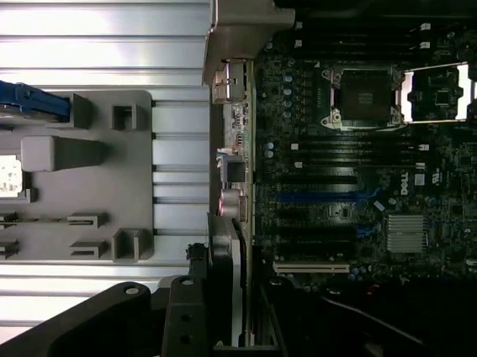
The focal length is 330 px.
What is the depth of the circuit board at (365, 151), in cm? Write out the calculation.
Real span ≈ 26.0 cm
Edges: (365, 60), (365, 280)
Span in pixels = 280 - 60 = 220 px
Depth = focal length * real span / span in pixels = 330 * 26.0 / 220 = 39.0 cm
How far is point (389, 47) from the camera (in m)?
0.38
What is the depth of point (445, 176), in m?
0.39
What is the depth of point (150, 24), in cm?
40.3
